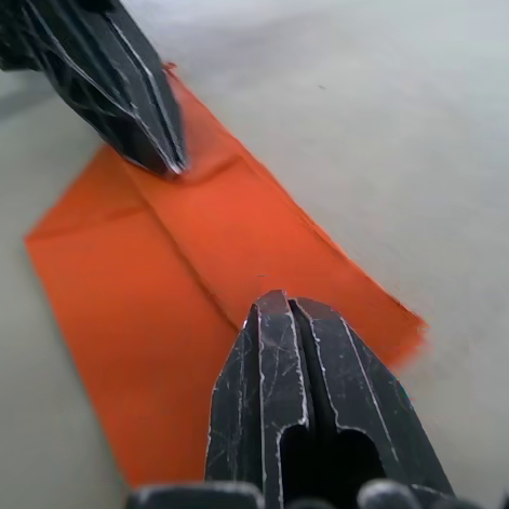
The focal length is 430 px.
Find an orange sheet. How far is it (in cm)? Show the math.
Position in the image: (155, 265)
Opposite edges: (95, 410), (297, 206)
Span in pixels = sqrt((297 - 95)^2 + (410 - 206)^2) = 287 px
Actual span ≈ 7.6 cm
Distance = focal length * actual span / span in pixels = 430 * 7.6 / 287 = 11.4 cm
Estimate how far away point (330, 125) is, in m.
0.154
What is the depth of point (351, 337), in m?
0.074
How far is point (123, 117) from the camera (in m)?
0.127
